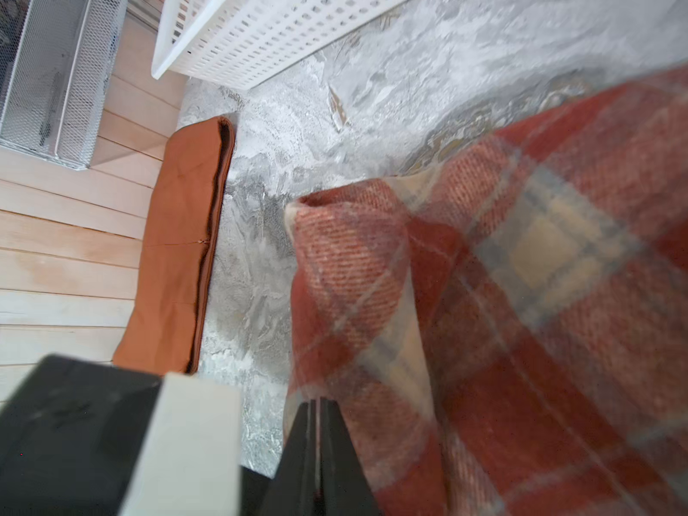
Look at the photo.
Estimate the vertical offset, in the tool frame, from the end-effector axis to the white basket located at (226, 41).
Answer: Move 13.3 cm up.
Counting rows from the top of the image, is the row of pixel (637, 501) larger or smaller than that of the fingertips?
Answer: The row number is larger for pixel (637, 501).
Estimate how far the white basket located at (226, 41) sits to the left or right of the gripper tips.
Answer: Approximately 9.3 cm left.
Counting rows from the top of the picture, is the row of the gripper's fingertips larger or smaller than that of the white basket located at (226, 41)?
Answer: The row number is larger for the gripper's fingertips.
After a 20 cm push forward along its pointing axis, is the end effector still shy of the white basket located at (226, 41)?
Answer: Yes.
